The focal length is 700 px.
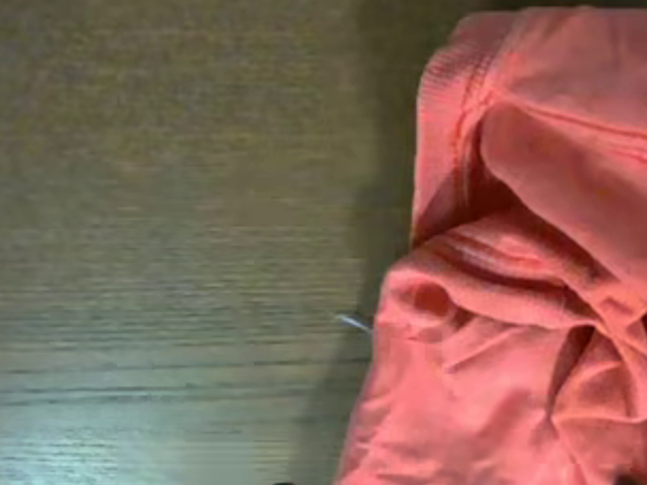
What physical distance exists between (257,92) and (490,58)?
7.5cm

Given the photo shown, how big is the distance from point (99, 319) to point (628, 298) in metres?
0.17

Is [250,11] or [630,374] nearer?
[630,374]

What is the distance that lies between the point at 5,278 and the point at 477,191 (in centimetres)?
15.4

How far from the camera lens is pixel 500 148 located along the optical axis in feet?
0.59

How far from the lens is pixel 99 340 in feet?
0.80

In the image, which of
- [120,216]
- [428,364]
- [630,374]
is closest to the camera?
[630,374]

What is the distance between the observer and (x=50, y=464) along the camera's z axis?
258mm

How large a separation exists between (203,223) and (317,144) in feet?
0.14

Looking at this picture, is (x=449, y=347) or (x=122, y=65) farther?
(x=122, y=65)

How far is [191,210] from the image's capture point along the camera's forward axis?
0.23 metres

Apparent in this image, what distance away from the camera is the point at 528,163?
0.18 meters

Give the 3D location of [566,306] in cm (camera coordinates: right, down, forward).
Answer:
(6.6, 1.7, 18.0)

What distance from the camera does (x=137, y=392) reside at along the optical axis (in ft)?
0.81

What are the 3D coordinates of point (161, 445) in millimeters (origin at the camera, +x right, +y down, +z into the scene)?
(-54, 70, 250)

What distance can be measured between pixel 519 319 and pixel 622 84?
0.222 feet

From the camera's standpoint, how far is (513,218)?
184 mm

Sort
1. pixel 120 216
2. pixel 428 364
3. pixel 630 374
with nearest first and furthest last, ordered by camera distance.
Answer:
pixel 630 374 → pixel 428 364 → pixel 120 216

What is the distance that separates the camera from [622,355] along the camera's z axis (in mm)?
181

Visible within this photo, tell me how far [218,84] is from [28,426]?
134 mm

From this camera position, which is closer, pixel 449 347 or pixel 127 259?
pixel 449 347

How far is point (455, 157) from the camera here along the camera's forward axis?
0.631 feet

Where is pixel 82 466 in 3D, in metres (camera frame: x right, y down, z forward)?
(-0.081, 0.078, 0.256)
